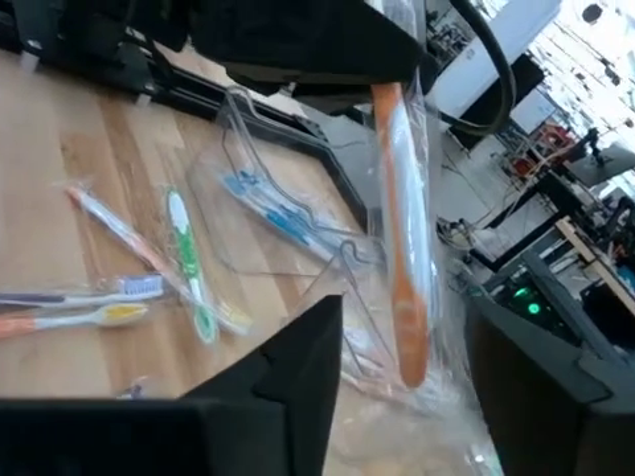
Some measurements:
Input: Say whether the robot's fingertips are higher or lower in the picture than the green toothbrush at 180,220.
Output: Lower
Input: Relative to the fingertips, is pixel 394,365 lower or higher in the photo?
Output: Lower
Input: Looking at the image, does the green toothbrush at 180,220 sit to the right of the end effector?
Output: No
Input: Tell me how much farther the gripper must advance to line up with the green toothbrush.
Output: 276 mm
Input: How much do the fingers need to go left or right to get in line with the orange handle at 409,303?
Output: Right 4 mm
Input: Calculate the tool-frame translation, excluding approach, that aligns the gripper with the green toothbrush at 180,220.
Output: Left 178 mm, then down 65 mm
